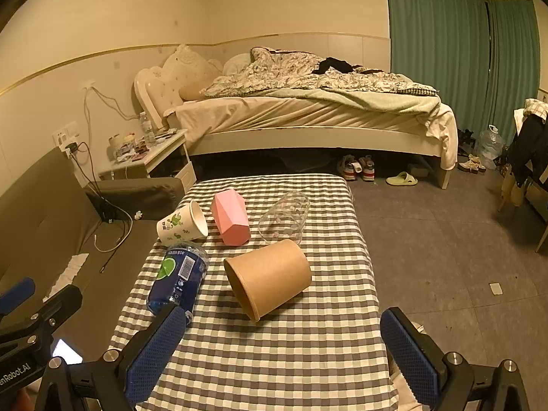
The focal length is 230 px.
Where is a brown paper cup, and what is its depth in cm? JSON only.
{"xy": [269, 280], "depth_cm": 26.4}
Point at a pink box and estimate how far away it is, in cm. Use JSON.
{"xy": [229, 221], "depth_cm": 37.8}
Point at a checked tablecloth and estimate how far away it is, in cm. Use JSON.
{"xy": [269, 382], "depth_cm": 23.7}
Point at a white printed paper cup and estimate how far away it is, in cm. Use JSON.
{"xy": [181, 223], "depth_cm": 37.8}
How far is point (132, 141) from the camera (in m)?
1.059
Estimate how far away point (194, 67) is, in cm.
164.5
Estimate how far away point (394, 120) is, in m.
1.178
